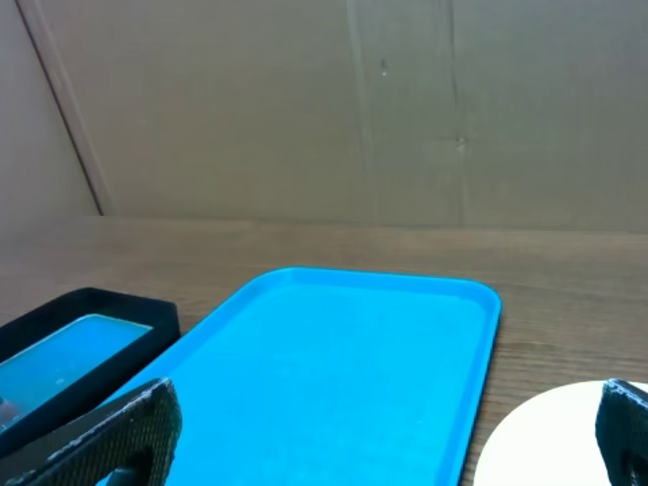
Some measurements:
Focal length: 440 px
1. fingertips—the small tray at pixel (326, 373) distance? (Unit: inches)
11.8 inches.
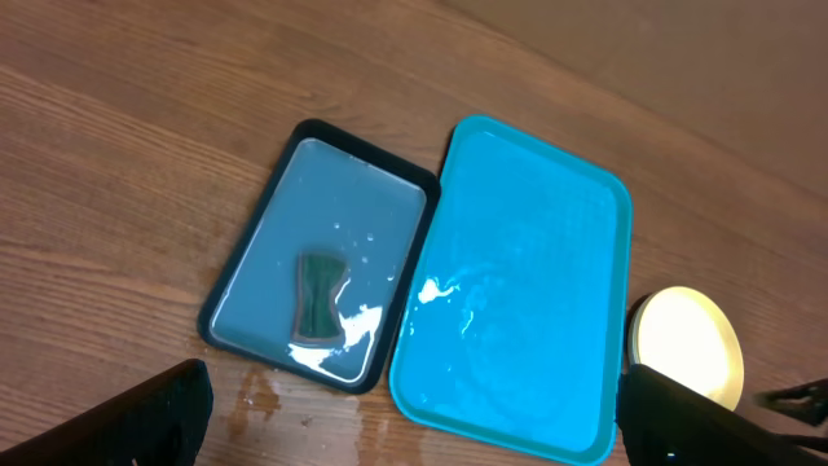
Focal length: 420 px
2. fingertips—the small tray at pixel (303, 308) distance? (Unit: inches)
15.0 inches.
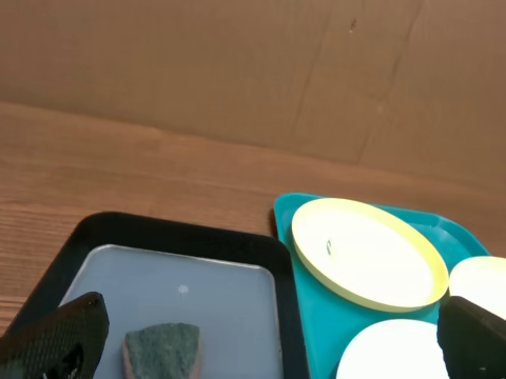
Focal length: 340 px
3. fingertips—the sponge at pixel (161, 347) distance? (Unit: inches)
6.6 inches.
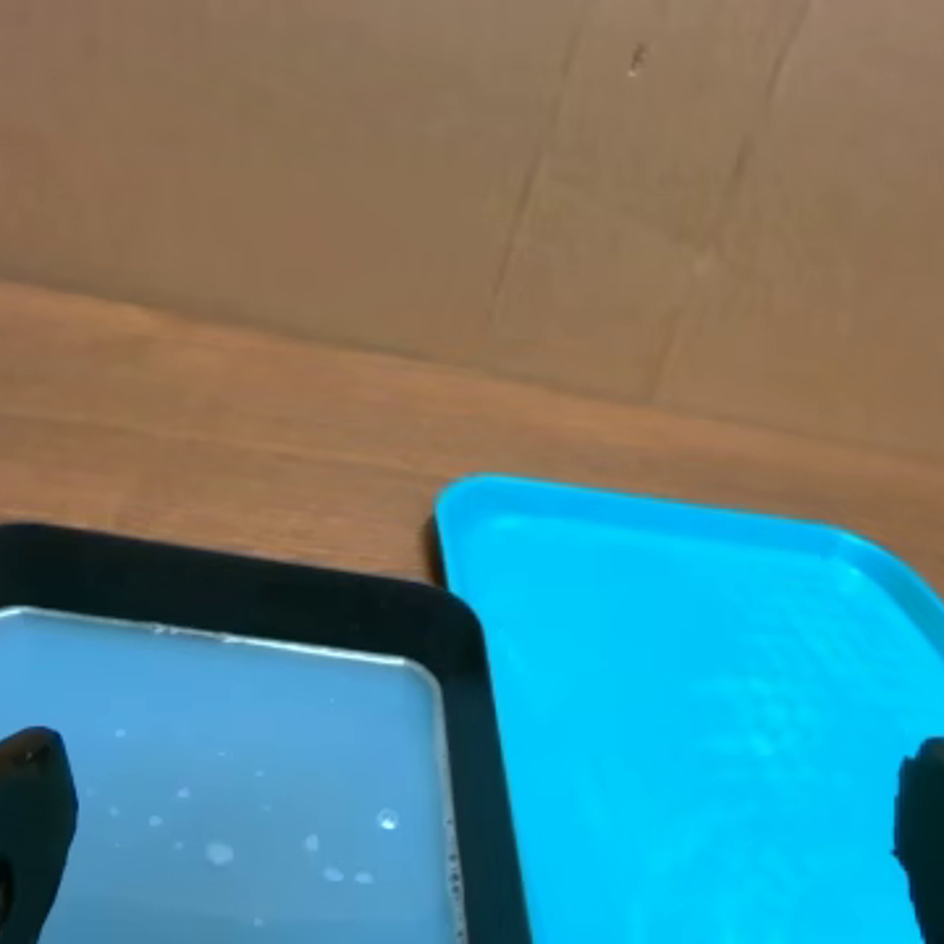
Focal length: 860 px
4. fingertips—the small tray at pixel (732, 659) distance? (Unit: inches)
13.4 inches.
